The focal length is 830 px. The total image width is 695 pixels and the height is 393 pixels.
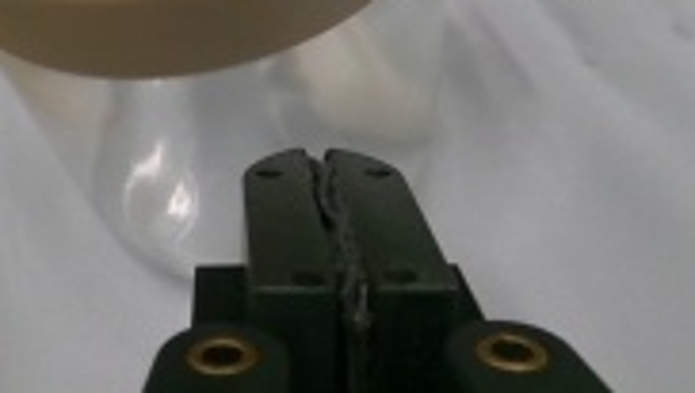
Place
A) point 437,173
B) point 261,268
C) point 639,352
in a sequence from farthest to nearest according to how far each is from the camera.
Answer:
point 437,173
point 639,352
point 261,268

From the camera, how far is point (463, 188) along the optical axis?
0.599 feet

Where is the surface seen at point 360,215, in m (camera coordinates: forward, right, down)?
(0.090, 0.001, 0.002)

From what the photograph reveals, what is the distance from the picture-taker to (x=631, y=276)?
172 millimetres

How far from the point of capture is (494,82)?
19.5 centimetres

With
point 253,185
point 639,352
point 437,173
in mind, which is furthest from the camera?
point 437,173

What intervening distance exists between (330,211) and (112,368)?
0.294ft

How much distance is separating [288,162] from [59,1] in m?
0.04

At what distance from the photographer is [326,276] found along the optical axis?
0.264 ft

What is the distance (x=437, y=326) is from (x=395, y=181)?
2.6 centimetres

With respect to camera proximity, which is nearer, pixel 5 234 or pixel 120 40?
pixel 120 40

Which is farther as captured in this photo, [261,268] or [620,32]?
[620,32]

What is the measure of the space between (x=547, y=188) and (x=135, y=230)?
8.7 centimetres

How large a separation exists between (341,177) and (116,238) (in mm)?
92

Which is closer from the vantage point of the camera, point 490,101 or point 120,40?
point 120,40

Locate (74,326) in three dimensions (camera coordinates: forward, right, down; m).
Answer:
(0.170, -0.058, 0.027)

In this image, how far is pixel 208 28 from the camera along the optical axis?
100mm

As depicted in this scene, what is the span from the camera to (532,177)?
0.18m

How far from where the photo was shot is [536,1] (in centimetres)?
20.6

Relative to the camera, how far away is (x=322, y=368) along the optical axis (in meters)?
0.08

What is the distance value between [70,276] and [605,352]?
0.358 feet

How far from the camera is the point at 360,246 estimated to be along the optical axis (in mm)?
84

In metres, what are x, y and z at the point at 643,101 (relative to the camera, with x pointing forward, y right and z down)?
(0.191, 0.064, -0.021)
